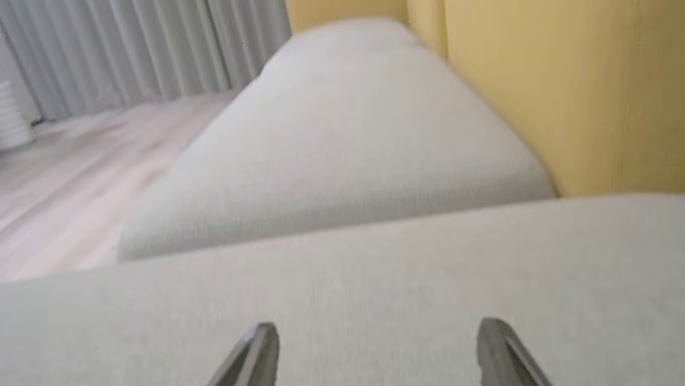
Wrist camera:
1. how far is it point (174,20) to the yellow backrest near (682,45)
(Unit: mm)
about 3626 mm
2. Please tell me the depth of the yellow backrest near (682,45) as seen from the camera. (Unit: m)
about 0.457 m
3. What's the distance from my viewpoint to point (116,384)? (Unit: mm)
about 264 mm
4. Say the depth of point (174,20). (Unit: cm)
about 364.9 cm
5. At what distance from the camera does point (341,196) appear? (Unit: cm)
about 59.6 cm
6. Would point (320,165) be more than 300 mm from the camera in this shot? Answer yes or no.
yes
